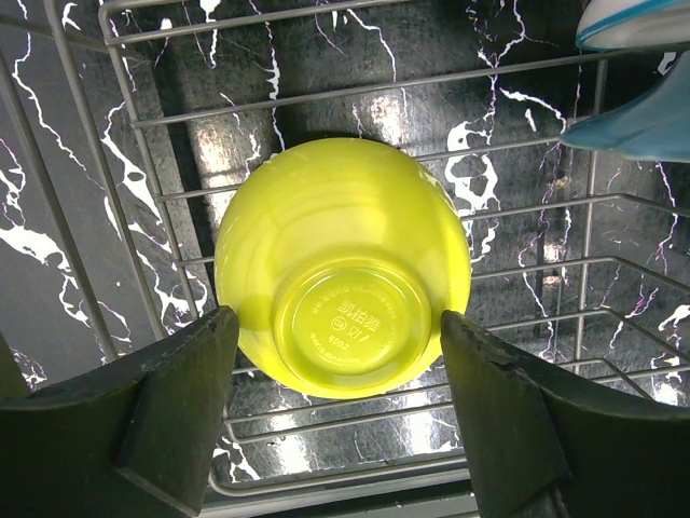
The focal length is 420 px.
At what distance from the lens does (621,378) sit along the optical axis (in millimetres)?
260

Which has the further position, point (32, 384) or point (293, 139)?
point (32, 384)

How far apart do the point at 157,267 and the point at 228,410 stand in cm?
9.6

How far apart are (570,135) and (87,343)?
0.245 metres

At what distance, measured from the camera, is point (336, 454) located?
267 millimetres

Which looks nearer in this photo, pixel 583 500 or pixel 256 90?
pixel 583 500

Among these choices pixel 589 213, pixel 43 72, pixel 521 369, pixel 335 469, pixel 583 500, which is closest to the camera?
pixel 583 500

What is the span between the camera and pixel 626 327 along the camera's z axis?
0.247 metres

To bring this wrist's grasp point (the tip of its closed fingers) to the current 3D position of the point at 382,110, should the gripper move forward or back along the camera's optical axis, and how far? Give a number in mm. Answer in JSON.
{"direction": "forward", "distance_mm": 43}

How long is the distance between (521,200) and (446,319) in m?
0.104

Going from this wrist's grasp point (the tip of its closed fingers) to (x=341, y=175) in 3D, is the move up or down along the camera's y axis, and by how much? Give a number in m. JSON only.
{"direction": "up", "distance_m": 0.049}

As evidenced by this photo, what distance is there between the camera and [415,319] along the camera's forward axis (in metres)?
0.135

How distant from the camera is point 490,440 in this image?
10.2 centimetres

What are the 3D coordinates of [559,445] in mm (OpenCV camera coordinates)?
(36, 31, 71)

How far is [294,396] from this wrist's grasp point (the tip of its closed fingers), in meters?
0.118

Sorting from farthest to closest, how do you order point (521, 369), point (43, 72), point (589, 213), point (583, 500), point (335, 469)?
point (335, 469), point (589, 213), point (43, 72), point (521, 369), point (583, 500)

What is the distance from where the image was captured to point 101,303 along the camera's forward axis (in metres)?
0.217

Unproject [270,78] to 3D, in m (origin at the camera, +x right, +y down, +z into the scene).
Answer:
(-0.034, -0.081, 0.184)

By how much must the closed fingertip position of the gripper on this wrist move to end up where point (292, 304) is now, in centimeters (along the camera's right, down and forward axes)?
(-1.5, -0.7, -2.1)

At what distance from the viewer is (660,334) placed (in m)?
0.250

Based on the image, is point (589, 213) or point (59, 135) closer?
point (59, 135)

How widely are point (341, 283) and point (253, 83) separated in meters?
0.109

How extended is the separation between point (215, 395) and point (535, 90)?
0.613 ft

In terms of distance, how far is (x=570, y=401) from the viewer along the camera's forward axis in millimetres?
70

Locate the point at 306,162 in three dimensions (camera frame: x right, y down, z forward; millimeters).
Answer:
(-14, -36, 150)

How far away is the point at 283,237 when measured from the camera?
0.135m
